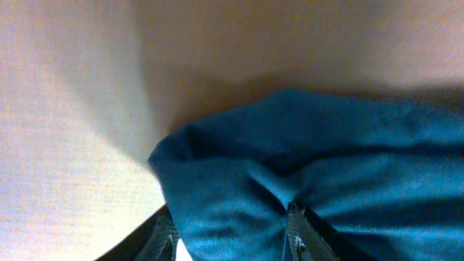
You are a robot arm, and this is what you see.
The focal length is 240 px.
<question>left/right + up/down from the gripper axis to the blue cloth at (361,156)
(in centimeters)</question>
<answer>Right: 5.2 centimeters / up: 2.1 centimeters.</answer>
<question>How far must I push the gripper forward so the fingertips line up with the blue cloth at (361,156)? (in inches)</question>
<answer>About 0.4 inches.</answer>
